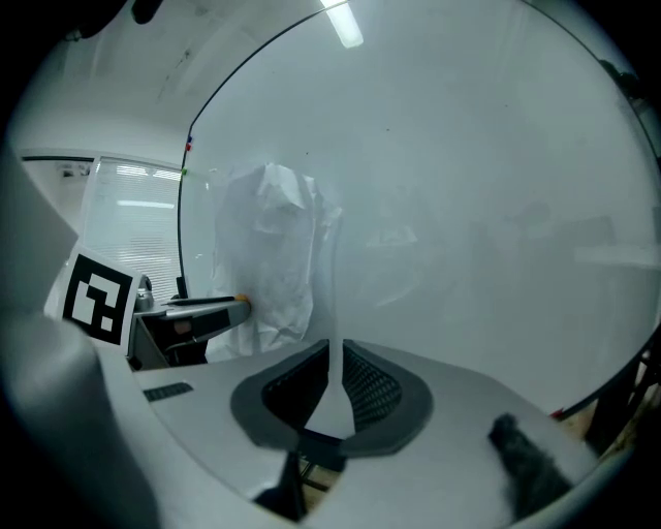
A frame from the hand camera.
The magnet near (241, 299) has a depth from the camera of 7.3 inches.
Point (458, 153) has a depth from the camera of 3.2 inches.
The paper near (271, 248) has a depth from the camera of 6.2 inches.
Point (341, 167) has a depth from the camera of 4.8 inches.
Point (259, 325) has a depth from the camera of 7.2 inches.
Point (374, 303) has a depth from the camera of 4.7 inches.
